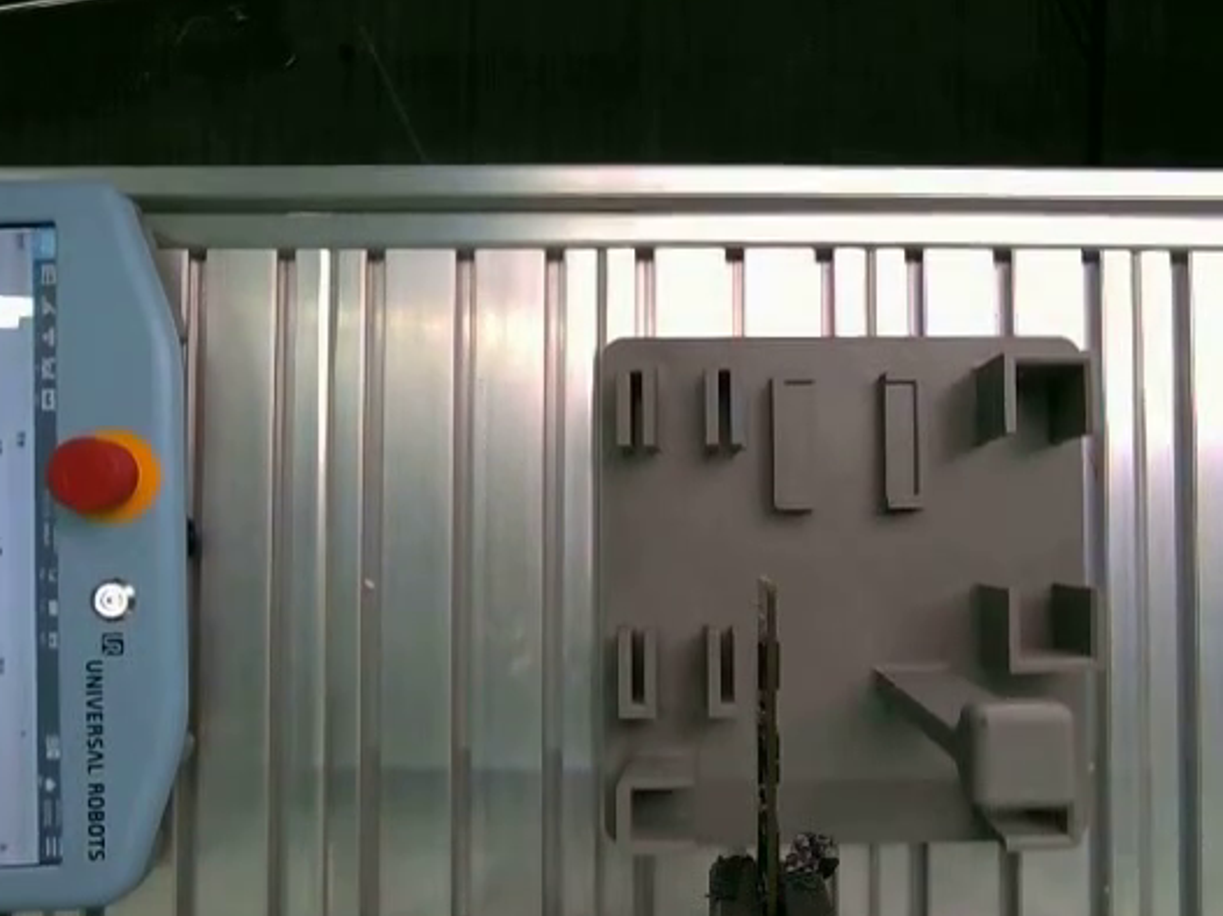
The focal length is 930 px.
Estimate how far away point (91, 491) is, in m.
0.35
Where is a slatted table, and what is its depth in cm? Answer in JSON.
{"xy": [387, 642], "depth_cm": 39.8}
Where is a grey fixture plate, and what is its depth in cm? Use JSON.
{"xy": [849, 617], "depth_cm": 39.4}
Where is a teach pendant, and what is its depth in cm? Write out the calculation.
Position in the image: (59, 547)
Opposite edges: (77, 184), (77, 907)
Apparent size = 907 - 184 = 723 px
Real size ≈ 29.1 cm
Distance from the camera = focal length · real size / apparent size = 930 · 29.1 / 723 = 37.4 cm
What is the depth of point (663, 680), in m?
0.39
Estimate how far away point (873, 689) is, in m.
0.39
